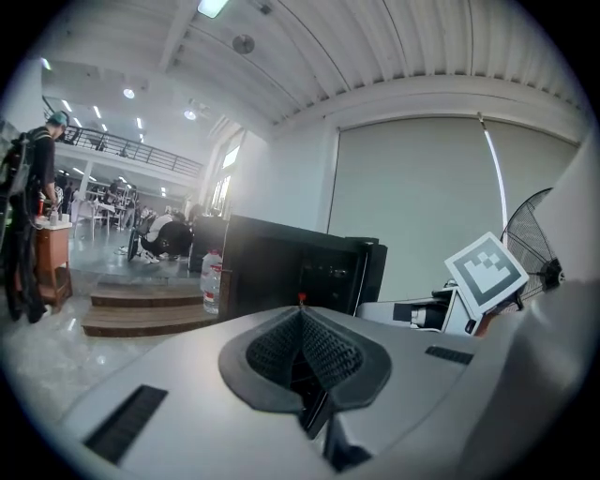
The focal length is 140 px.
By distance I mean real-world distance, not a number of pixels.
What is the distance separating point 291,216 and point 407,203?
4.512ft

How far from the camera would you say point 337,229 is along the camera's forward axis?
1721 millimetres

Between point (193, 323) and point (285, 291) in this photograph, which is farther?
point (193, 323)

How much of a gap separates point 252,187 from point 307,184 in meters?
1.306

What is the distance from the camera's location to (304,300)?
1.737 ft

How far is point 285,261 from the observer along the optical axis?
0.655 meters

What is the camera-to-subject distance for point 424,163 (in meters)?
1.140

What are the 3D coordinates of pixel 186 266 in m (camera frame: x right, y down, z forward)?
(-2.074, 0.508, 2.152)

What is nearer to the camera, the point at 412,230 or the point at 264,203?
the point at 412,230

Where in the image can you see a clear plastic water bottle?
(213,282)

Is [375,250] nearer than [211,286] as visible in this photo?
Yes

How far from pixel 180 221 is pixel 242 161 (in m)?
1.948

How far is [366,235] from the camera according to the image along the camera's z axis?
1.504 meters

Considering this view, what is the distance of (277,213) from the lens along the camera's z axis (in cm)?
202.3

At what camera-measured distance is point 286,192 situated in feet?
6.418

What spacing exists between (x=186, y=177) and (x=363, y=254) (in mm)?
6637

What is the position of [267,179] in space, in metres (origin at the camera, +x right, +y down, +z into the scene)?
(-0.553, -1.013, 2.279)

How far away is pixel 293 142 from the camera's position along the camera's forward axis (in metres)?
2.008
